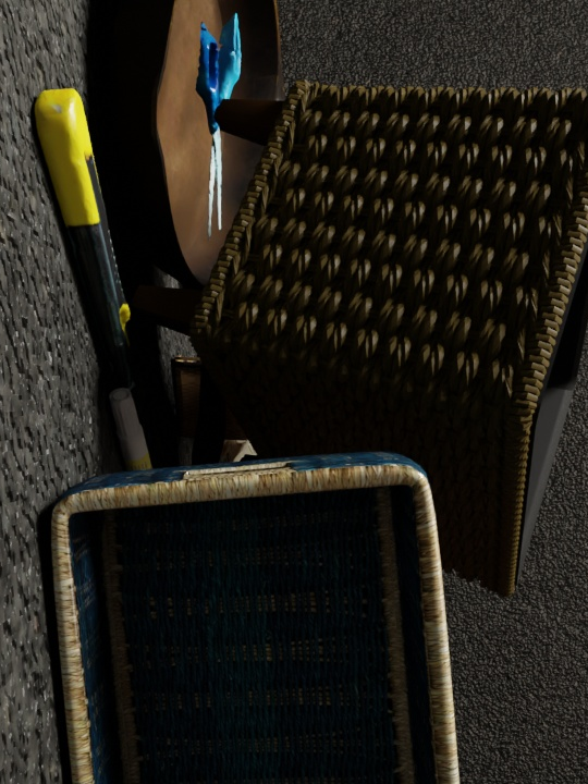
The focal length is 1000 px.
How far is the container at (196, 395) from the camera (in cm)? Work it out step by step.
Edges: (176, 356), (225, 439)
Actual span across the line of sight ≈ 7.5 cm
Apparent span = √((225 - 176)² + (439 - 356)²) = 96 px
Distance = focal length · actual span / apparent span = 1000 · 7.5 / 96 = 78.1 cm
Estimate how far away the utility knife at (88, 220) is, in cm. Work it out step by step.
Edges: (52, 89), (119, 387)
Actual span across the line of sight ≈ 14.4 cm
Apparent span = √((119 - 52)² + (387 - 89)²) = 305 px
Distance = focal length · actual span / apparent span = 1000 · 14.4 / 305 = 47.2 cm
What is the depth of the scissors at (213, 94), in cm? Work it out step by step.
Edges: (222, 28), (207, 236)
Actual span across the line of sight ≈ 11.8 cm
Apparent span = √((222 - 207)² + (236 - 28)²) = 209 px
Distance = focal length · actual span / apparent span = 1000 · 11.8 / 209 = 56.5 cm
